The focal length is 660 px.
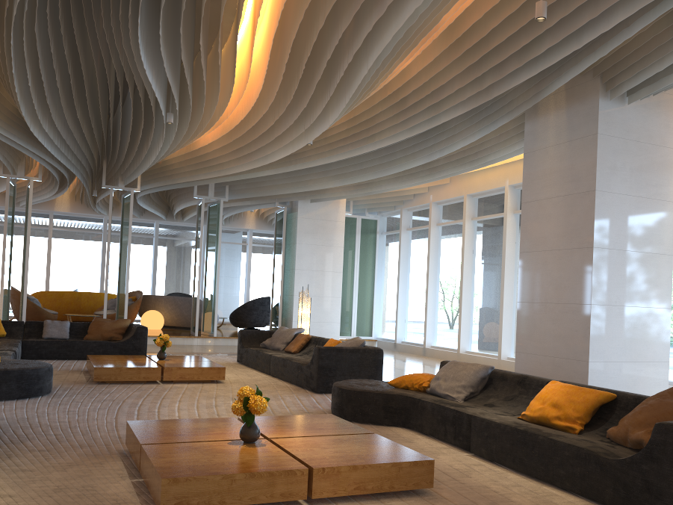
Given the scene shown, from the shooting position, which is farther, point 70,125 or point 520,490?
point 70,125

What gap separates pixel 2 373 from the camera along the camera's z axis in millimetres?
6610

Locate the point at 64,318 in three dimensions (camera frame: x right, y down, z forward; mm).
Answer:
(-7381, 1806, 18196)

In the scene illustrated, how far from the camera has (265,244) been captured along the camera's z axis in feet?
77.7

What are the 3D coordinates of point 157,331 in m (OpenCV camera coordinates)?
(-4.45, 1.97, 16.63)

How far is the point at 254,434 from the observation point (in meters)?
4.15

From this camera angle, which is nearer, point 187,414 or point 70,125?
point 187,414

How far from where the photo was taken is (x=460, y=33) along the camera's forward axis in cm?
684

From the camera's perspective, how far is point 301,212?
1607 centimetres

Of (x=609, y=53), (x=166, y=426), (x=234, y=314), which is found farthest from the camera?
(x=234, y=314)

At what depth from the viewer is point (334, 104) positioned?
878 cm

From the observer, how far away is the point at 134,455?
4.25 metres

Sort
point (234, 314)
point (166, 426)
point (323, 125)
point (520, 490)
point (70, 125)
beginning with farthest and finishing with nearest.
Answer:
point (234, 314) → point (70, 125) → point (323, 125) → point (166, 426) → point (520, 490)

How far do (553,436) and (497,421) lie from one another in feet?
1.85

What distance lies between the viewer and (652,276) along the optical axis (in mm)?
7489

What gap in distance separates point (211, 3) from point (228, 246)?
1466 cm

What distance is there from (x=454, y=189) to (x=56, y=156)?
7.84 meters

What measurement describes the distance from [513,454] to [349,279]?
12.5 meters

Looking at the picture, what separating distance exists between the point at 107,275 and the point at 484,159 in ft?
28.0

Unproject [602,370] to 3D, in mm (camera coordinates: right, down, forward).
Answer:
(2925, 1300, 7130)

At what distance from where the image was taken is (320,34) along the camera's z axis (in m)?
7.73

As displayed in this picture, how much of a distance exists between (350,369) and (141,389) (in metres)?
2.50

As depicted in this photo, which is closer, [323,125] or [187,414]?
[187,414]
